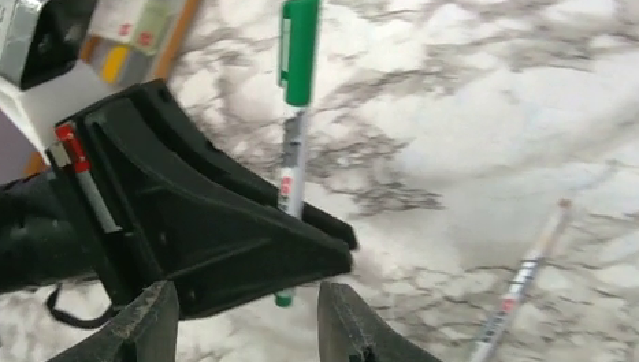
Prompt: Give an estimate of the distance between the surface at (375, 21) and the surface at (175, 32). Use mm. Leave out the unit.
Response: 235

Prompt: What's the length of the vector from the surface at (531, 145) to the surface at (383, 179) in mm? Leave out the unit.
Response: 103

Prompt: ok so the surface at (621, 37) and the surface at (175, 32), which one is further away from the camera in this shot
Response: surface at (175, 32)

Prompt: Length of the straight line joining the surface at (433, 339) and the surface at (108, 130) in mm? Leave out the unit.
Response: 246

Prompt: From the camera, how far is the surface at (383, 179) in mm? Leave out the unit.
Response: 433

